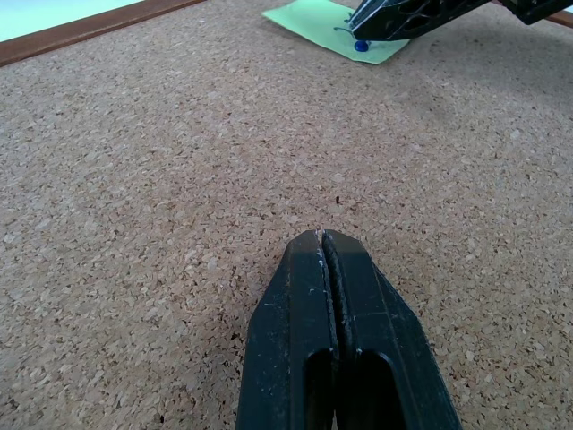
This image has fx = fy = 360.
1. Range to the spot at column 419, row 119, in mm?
154 mm
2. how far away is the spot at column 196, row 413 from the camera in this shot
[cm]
8.1 cm
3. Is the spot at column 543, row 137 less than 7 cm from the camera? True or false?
False
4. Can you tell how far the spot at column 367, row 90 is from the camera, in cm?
16.5 cm
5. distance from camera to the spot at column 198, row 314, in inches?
3.7 in
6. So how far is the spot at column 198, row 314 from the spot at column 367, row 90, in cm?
12.7 cm
